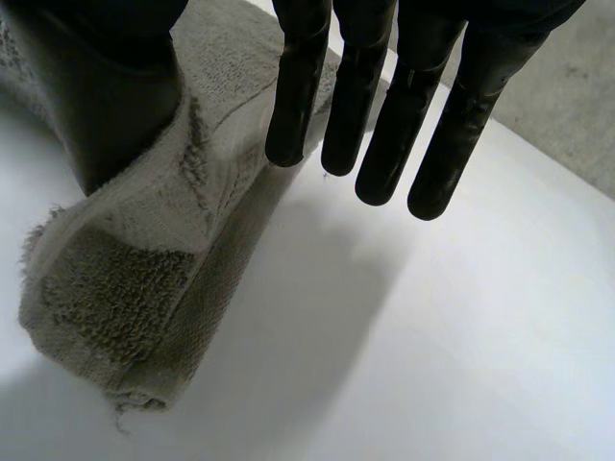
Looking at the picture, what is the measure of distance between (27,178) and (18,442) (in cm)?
17.8

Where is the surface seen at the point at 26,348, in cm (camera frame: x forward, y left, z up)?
(22.4, 16.6, -7.2)

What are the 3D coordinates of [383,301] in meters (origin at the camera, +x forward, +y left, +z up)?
(0.330, -0.069, -0.064)

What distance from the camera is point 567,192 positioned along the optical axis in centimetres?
53.4

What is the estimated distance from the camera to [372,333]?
309 mm

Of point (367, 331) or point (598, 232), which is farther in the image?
point (598, 232)

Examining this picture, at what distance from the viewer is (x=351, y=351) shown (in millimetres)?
296

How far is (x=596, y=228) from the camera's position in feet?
1.645

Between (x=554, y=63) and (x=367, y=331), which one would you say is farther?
(x=554, y=63)

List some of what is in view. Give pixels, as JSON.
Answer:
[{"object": "bare worktop", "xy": [461, 336]}]

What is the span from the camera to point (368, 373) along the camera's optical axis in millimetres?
291

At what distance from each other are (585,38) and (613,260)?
11.93 inches

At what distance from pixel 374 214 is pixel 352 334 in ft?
0.422

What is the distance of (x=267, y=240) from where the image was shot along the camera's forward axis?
32.4cm

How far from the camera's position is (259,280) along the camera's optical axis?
0.302 metres

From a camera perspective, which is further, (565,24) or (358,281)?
(565,24)

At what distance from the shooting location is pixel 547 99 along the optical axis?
1.840 feet
